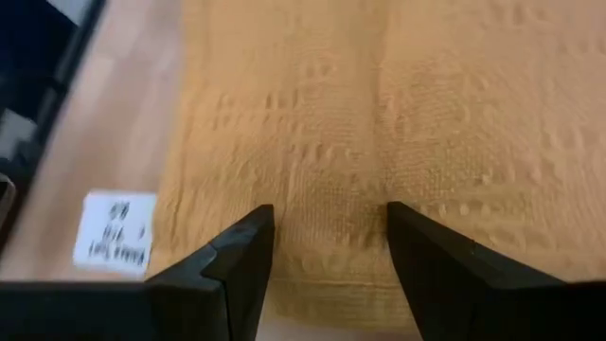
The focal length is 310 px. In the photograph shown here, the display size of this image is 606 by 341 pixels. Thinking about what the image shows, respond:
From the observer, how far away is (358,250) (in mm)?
109

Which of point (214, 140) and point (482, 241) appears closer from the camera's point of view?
point (482, 241)

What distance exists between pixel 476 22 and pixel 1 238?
242 millimetres

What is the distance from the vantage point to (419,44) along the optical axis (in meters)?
0.123

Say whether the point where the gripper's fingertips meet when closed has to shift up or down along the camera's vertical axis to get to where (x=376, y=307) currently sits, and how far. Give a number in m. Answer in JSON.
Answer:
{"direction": "down", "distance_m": 0.027}

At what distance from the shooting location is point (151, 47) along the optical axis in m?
0.157

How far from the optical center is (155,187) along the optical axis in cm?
13.8

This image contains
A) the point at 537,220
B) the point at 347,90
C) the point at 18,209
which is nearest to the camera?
the point at 537,220

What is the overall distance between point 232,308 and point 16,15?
211 millimetres

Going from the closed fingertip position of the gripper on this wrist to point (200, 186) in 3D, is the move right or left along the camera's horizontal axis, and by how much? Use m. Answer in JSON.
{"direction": "left", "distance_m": 0.053}

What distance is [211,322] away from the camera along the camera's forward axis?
0.171 ft

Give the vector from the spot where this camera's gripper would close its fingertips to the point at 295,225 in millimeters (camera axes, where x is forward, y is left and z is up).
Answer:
(5, 13, -2)

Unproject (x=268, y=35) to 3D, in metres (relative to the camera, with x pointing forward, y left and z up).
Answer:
(0.138, 0.016, 0.061)

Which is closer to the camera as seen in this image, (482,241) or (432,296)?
(432,296)

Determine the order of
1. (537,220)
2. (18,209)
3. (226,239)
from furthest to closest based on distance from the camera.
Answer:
1. (18,209)
2. (537,220)
3. (226,239)

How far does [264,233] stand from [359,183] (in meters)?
0.044

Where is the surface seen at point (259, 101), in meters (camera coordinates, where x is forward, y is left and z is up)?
(0.130, 0.019, 0.030)

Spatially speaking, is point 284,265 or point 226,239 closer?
point 226,239

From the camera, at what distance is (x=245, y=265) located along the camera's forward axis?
0.231 ft

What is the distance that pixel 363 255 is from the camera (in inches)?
4.25

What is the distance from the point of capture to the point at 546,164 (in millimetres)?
102

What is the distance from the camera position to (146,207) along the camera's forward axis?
0.136m

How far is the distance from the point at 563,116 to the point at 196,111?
14.1cm

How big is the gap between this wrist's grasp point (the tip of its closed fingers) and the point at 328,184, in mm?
16

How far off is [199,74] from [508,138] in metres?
0.130

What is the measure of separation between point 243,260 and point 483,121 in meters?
0.096

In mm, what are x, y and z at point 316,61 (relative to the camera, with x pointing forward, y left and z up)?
(130, -6, 47)
